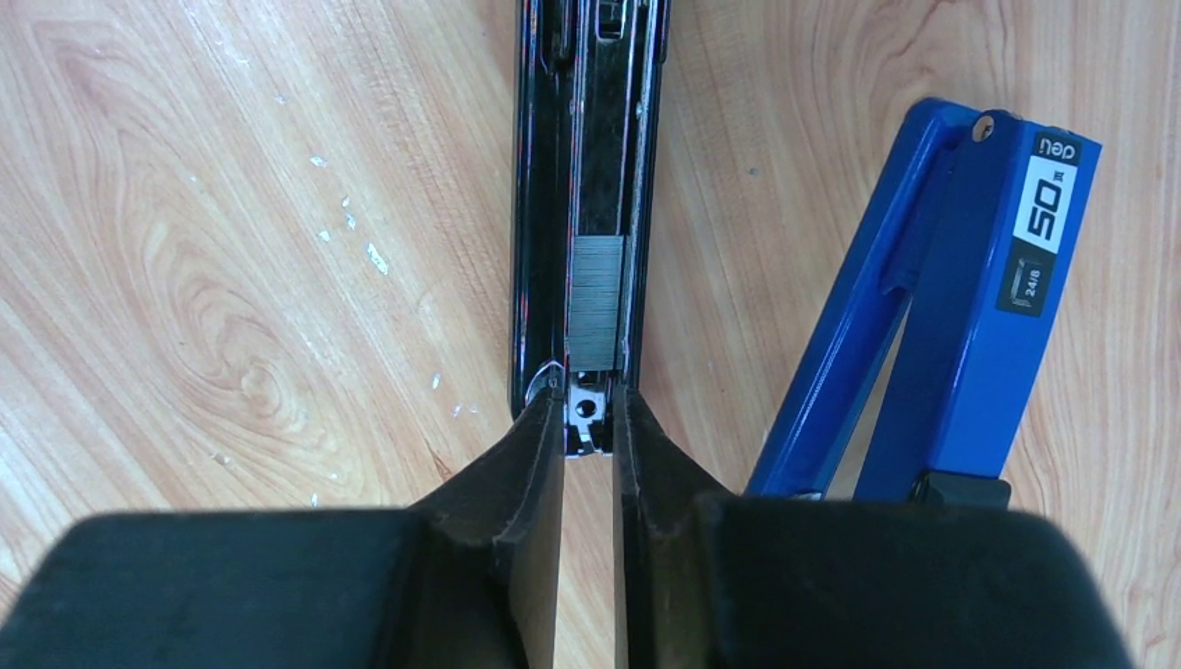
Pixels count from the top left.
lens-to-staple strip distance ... 14 centimetres
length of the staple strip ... 3 centimetres
